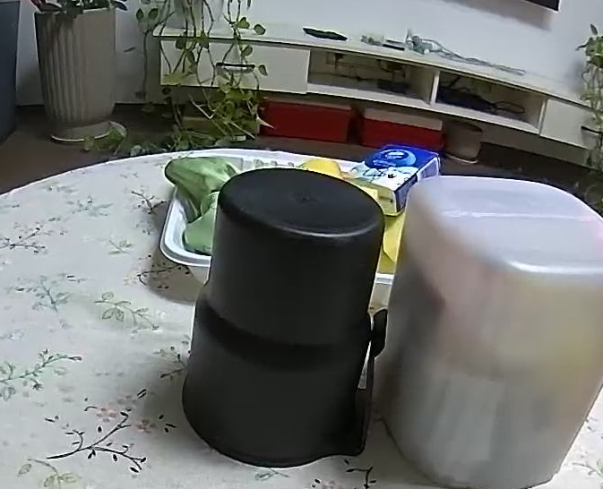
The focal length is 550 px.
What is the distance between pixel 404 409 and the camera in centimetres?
24.9

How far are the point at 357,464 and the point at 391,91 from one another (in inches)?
79.37

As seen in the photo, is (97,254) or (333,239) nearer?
(333,239)

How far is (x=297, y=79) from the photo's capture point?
1.909m

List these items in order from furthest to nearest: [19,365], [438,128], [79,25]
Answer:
[438,128], [79,25], [19,365]

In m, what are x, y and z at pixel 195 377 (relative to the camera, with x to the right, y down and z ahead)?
(-0.048, 0.061, 0.247)

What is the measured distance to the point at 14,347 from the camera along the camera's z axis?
0.902 feet

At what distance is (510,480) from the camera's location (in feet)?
0.802

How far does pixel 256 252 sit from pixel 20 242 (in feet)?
0.839

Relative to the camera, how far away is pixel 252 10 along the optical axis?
2.054 metres

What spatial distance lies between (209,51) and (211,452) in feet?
5.649

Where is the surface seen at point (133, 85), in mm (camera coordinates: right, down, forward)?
(-599, -615, 1964)

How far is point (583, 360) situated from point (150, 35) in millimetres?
1898

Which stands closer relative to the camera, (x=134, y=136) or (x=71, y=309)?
(x=71, y=309)

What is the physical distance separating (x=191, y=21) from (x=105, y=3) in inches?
12.43

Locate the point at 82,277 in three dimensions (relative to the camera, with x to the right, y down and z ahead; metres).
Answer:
(-0.144, 0.020, 0.346)

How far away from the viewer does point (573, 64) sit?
2.277 metres

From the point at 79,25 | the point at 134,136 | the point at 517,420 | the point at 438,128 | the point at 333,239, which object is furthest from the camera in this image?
the point at 438,128

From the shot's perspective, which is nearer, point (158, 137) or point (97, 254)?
point (97, 254)

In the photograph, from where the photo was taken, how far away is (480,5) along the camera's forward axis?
2143 mm

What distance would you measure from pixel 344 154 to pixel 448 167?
0.427 m

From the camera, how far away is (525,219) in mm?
230

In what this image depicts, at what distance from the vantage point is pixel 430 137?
7.199 ft
